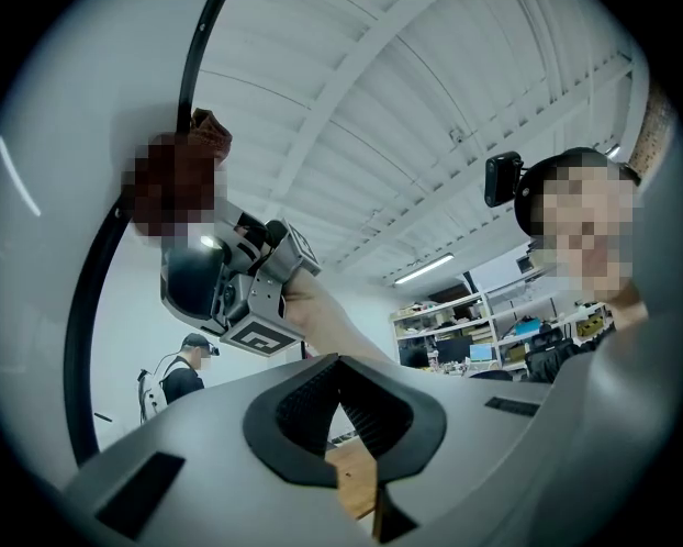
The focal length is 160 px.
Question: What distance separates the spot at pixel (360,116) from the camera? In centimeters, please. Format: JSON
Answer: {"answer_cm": 92.5}

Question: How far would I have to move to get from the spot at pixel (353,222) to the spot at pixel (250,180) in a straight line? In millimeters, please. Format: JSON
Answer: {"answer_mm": 1286}

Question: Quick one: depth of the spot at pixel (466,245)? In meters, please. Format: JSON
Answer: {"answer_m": 2.711}

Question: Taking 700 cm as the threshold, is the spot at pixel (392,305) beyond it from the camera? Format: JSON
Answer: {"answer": false}

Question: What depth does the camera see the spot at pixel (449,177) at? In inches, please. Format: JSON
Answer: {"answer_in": 58.0}

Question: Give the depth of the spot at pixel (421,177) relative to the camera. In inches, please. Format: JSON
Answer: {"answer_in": 58.4}

